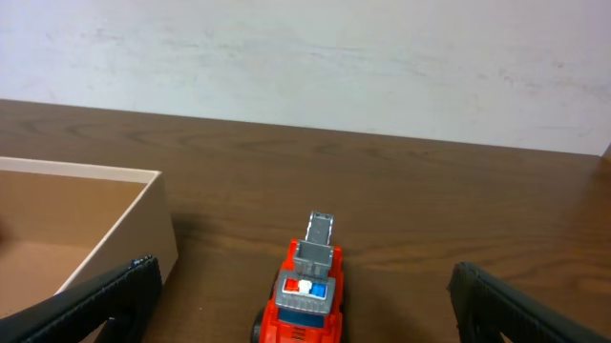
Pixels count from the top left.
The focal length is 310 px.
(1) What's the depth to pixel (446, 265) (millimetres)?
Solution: Approx. 331mm.
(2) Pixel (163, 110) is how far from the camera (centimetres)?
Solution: Approx. 60.3cm.
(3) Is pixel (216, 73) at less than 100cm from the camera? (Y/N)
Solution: Y.
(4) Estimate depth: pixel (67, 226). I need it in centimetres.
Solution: Approx. 29.9cm.
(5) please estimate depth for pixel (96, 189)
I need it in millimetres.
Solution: Approx. 271mm.
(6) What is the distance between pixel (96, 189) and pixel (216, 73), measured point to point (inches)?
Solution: Approx. 13.6in.
